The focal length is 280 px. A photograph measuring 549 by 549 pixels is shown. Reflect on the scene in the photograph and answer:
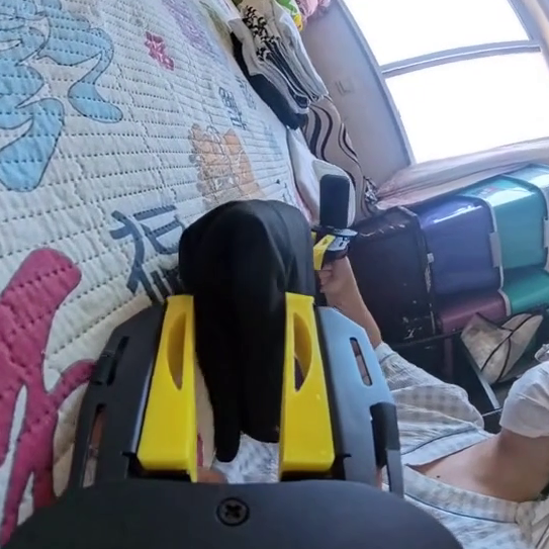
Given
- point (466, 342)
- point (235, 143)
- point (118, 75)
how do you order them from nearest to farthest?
1. point (118, 75)
2. point (235, 143)
3. point (466, 342)

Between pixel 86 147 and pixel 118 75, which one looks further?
pixel 118 75

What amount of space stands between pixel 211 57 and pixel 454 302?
1.356 m

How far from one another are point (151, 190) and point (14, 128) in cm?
9.5

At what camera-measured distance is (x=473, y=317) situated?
3.599 ft

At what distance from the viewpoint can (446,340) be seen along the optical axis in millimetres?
1123

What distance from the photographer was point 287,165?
60.7 cm

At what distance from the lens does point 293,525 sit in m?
0.041

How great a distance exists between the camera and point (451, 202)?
1.325m

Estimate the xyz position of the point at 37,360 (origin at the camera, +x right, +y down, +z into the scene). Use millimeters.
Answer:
(-79, 28, 71)

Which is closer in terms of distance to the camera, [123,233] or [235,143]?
[123,233]

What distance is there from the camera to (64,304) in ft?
0.295

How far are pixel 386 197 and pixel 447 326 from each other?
0.762 meters

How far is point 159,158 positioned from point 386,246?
114.5 centimetres

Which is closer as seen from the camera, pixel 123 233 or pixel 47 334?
pixel 47 334

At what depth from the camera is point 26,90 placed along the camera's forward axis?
89 millimetres

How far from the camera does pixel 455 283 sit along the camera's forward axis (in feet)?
3.890

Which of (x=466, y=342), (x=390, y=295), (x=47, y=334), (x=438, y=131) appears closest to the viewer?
(x=47, y=334)

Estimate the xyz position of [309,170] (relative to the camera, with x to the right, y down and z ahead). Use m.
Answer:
(0.101, -0.287, 0.754)

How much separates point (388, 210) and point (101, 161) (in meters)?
1.461

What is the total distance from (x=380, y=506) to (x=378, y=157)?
184.1cm

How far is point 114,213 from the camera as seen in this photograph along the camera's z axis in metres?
0.136

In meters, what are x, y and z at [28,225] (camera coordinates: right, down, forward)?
(-0.097, -0.021, 0.084)
